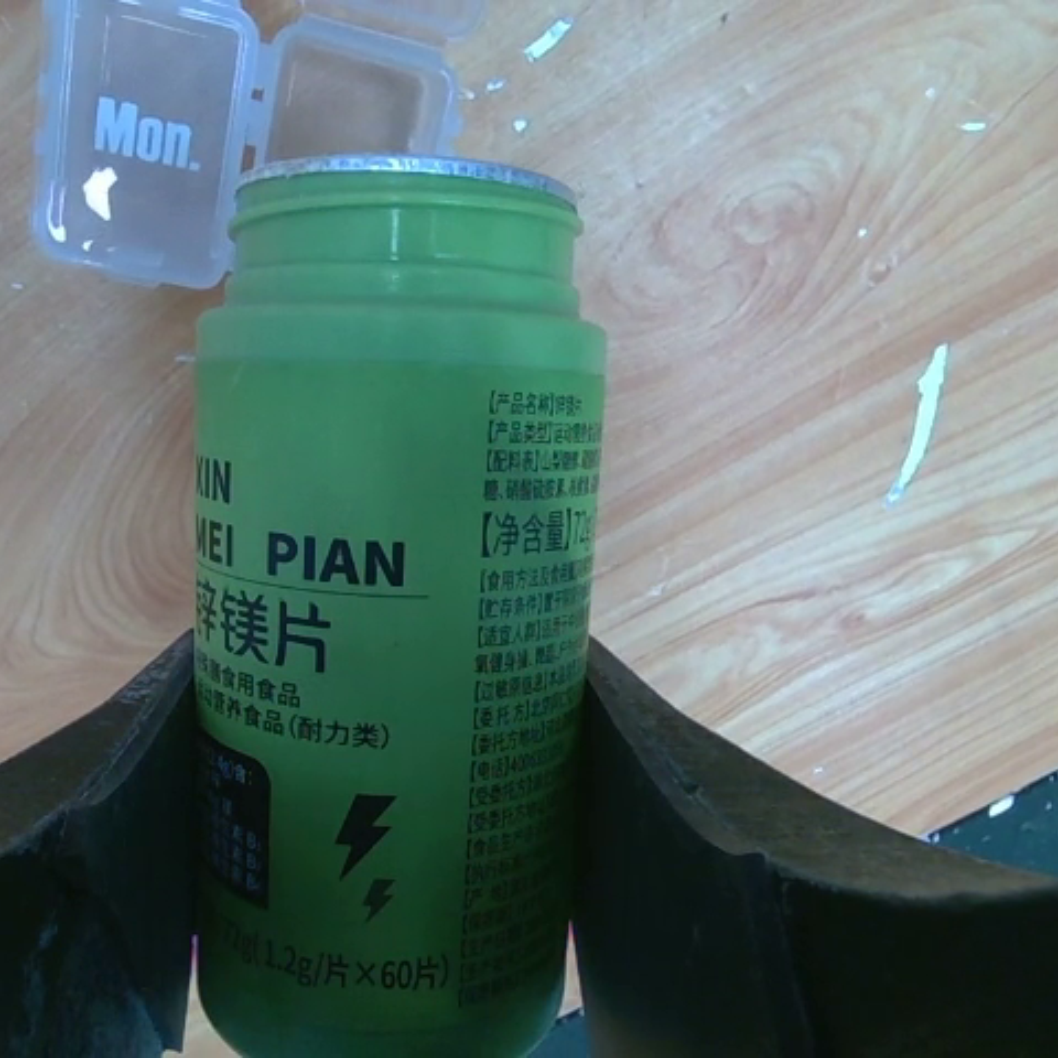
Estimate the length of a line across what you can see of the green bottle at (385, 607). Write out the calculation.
Physical size ≈ 4.4 cm
Edge pixels: (197, 606), (587, 609)
Size in the image = √((587 − 197)² + (609 − 606)²) = 390 px
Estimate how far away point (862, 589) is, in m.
0.208
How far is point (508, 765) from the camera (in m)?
0.104
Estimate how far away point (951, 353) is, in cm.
18.6
